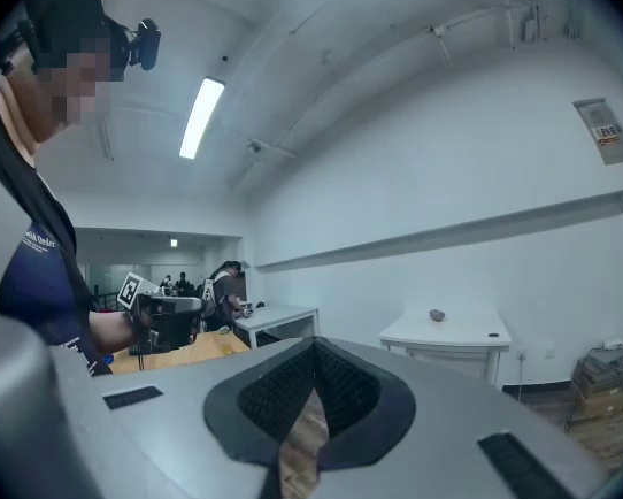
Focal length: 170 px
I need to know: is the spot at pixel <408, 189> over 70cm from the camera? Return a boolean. true
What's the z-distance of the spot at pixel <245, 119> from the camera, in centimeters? ~196.9cm
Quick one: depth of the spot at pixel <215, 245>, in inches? ~244.8in
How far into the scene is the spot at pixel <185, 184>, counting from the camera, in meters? ~2.932m
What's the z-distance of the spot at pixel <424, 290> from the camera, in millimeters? ~1445mm
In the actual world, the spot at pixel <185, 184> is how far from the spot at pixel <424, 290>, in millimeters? ~4236mm
